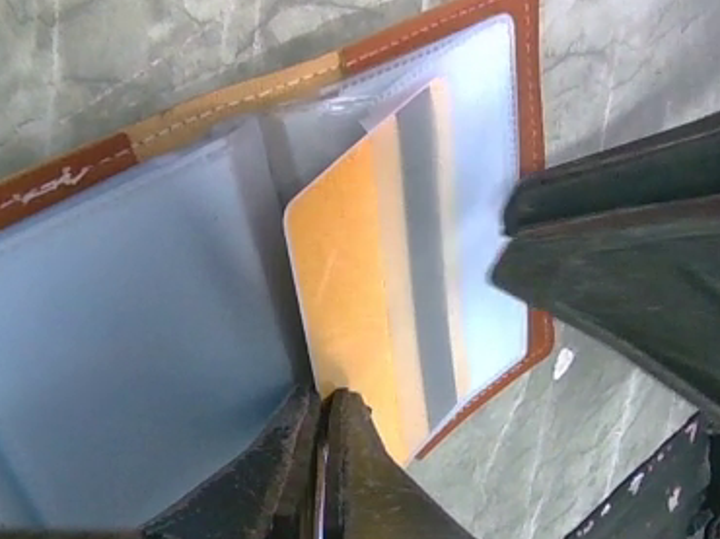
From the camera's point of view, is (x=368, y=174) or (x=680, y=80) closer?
(x=368, y=174)

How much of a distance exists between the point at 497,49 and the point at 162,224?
0.298 feet

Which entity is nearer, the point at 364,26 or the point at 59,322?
the point at 59,322

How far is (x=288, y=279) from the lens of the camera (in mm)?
142

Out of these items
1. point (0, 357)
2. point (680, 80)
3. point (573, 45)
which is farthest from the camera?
point (680, 80)

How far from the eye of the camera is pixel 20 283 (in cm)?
11.0

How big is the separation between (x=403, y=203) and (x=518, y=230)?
0.079ft

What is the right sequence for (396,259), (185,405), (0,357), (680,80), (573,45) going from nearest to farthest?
(0,357)
(185,405)
(396,259)
(573,45)
(680,80)

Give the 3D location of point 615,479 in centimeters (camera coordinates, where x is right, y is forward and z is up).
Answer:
(9.5, 27.7, -7.8)

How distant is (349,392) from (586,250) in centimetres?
5.2

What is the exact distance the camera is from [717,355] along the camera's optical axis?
0.491ft

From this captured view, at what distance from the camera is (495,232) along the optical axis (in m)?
0.183

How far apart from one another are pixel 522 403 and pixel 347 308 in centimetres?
10.0

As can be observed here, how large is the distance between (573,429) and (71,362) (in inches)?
7.01

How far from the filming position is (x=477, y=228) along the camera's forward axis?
17.6 centimetres

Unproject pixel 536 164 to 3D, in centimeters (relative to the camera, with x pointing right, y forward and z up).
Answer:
(4.4, 19.4, 2.6)

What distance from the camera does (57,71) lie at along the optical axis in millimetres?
118

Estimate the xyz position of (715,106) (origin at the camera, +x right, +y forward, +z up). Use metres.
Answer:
(0.118, 0.256, 0.054)

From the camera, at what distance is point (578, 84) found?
0.204 metres

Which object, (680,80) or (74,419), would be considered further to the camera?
(680,80)

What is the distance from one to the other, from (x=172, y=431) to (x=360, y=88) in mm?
73

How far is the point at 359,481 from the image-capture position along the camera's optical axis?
0.308ft

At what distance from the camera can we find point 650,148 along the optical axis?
0.156m
